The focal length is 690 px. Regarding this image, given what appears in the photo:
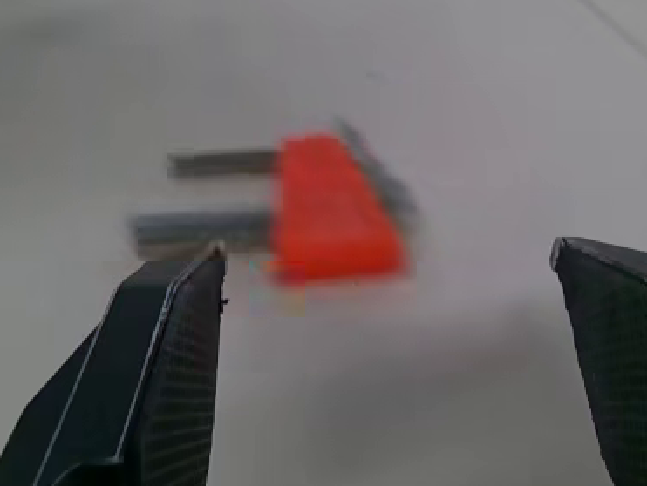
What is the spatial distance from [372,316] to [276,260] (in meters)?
0.027

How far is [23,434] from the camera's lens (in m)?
0.061

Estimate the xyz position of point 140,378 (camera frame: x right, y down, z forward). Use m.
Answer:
(-0.017, 0.013, 0.065)

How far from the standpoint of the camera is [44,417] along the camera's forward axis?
62 millimetres

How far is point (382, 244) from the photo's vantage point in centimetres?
15.4

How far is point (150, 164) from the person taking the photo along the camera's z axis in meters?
0.188

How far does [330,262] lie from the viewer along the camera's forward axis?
151 millimetres

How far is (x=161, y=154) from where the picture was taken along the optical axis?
0.191m

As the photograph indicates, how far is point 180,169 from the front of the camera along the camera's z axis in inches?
7.38

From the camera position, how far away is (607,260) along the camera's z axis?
8.7 cm

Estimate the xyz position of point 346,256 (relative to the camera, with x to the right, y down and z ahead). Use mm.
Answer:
(5, 3, 152)

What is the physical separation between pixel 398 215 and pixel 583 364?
0.303ft

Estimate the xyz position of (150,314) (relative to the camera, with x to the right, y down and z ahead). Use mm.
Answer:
(-18, 7, 71)

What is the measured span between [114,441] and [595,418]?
0.061 m

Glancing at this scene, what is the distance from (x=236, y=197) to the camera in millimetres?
182
